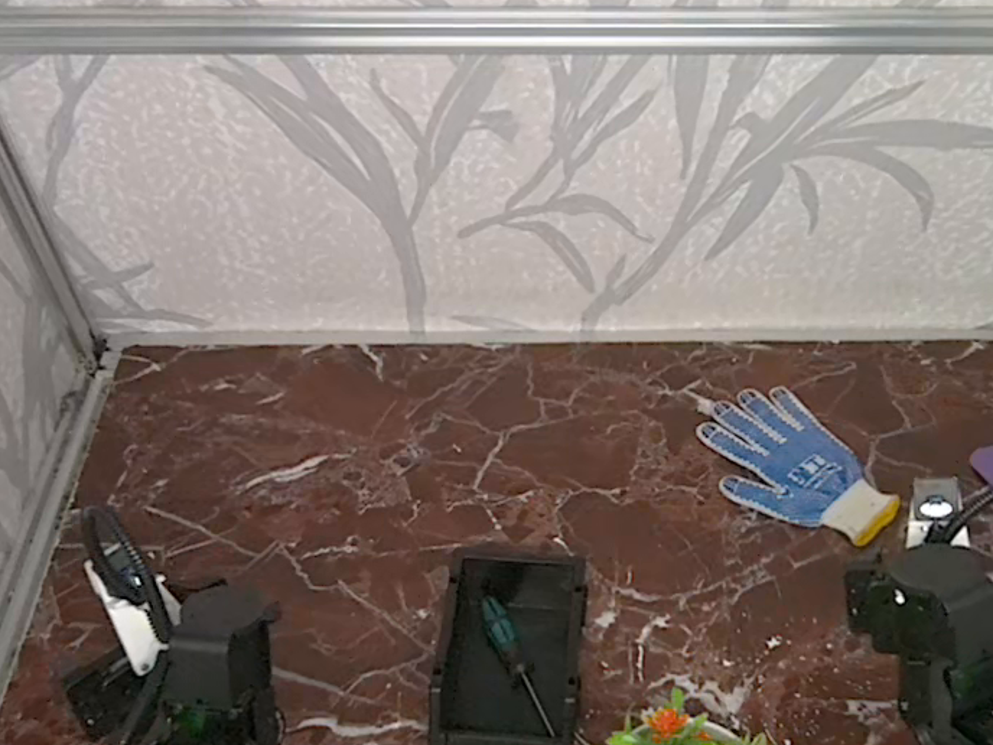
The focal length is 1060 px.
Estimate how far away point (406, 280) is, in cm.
121.7
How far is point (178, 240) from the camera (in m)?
1.17
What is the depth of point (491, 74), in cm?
102.2
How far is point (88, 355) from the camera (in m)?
1.26
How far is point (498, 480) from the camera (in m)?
1.11
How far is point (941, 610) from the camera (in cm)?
67.2
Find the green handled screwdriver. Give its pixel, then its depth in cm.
(494, 617), 97.8 cm
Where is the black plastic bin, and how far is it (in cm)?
(507, 680), 96.0 cm
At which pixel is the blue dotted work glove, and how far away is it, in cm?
(806, 480), 110.7 cm
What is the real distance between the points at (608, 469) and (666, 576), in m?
0.14
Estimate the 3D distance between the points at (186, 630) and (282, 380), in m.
0.56
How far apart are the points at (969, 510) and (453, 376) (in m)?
0.63
